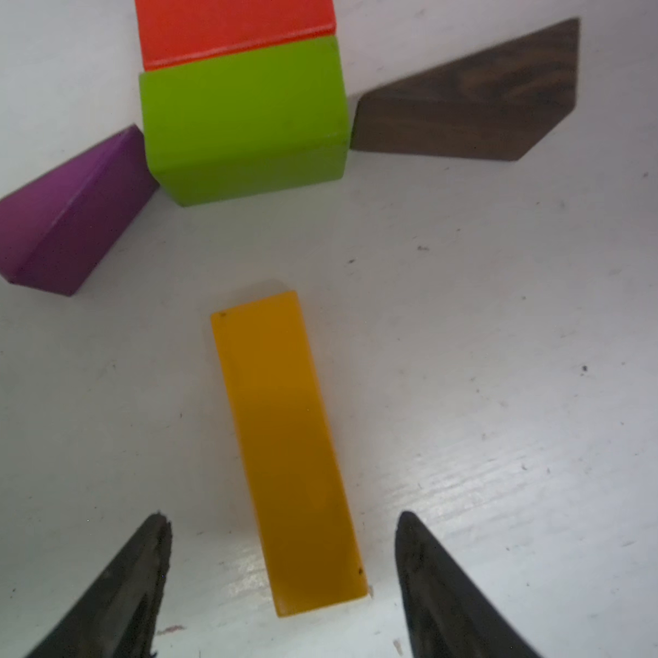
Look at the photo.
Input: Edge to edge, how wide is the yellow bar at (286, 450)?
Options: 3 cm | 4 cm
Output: 3 cm
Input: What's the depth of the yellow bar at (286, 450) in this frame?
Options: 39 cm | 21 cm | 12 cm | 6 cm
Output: 12 cm
